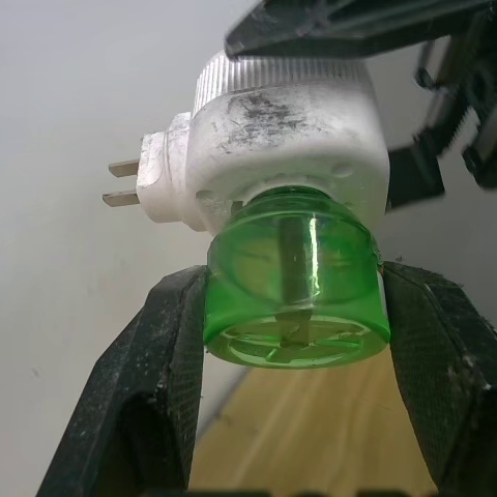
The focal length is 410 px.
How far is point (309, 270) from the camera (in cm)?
8.2
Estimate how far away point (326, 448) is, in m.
0.333
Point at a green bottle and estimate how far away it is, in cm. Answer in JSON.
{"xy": [296, 300], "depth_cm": 8.0}
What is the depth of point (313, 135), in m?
0.089
